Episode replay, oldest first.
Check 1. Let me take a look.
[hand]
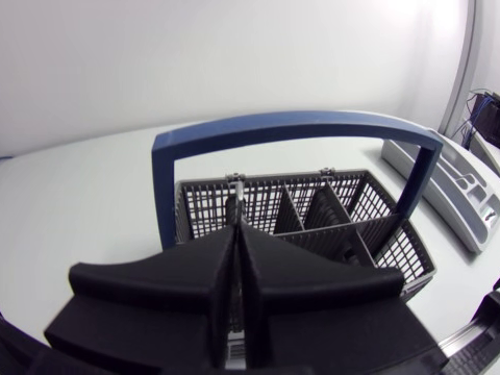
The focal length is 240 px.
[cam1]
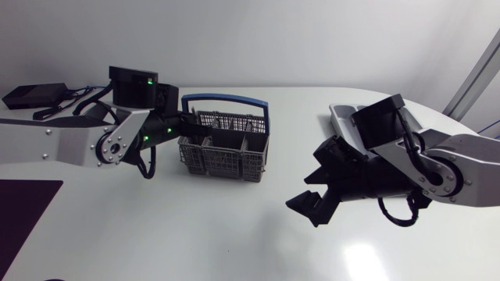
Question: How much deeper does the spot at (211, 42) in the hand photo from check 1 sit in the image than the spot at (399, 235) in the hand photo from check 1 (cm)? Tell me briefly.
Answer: Depth difference is 26.1 cm.

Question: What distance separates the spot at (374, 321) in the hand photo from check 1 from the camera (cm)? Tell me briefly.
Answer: Looks like 3.6 cm.

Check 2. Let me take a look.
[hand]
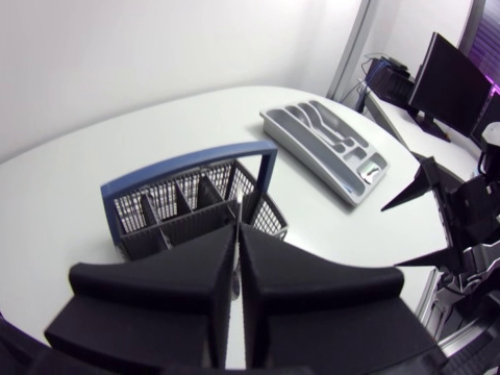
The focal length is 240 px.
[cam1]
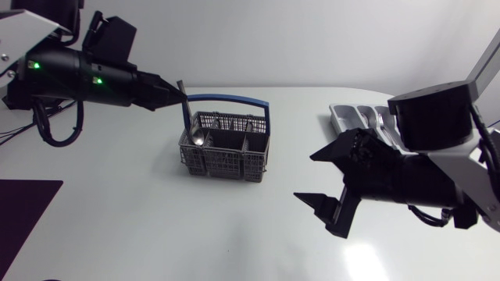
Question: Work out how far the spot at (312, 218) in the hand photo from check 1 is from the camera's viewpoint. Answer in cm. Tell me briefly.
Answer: 26.3 cm, roughly.

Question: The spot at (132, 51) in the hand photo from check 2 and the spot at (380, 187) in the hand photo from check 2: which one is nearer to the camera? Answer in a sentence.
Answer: I'd say the spot at (132, 51) in the hand photo from check 2.

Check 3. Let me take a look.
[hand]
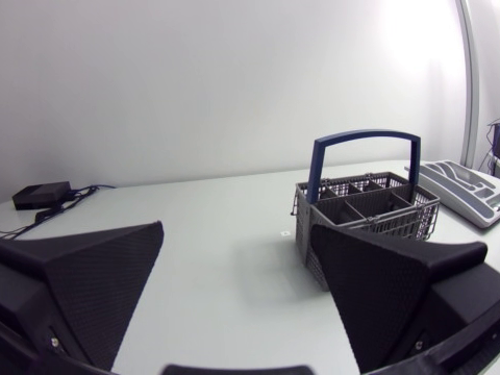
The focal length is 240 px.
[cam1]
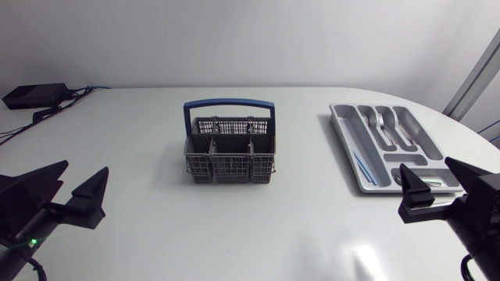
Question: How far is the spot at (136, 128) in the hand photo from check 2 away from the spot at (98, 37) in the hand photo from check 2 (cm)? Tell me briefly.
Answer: Looks like 26.8 cm.

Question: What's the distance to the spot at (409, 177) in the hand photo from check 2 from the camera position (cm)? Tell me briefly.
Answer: Around 70.1 cm.

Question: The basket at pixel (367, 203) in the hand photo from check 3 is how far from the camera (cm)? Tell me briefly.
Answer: About 36.0 cm from the camera.

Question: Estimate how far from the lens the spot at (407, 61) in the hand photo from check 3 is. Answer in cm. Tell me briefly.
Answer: Approximately 76.3 cm.

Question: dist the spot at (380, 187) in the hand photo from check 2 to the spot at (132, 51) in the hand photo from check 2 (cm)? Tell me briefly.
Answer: Roughly 79.2 cm.

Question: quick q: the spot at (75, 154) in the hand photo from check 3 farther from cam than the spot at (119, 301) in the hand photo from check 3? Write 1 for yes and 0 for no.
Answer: 1

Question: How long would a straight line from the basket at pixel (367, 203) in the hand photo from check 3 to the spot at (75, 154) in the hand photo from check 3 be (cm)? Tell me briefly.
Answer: Roughly 90.2 cm.

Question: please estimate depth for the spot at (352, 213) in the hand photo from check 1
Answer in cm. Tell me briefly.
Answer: It's roughly 28.3 cm from the lens.

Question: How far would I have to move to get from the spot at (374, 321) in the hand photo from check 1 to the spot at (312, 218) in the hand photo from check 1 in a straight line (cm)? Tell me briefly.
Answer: Straight line: 23.3 cm.

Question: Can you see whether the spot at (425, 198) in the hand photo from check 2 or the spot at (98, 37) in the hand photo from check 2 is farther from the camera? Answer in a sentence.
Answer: The spot at (425, 198) in the hand photo from check 2 is the more distant one.

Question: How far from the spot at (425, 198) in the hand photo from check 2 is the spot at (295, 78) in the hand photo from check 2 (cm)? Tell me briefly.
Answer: Roughly 81.5 cm.

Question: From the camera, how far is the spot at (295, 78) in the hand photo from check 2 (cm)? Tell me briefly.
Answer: The depth is 107.4 cm.

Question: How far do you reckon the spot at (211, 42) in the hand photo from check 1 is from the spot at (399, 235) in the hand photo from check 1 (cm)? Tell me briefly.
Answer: My estimate is 52.5 cm.

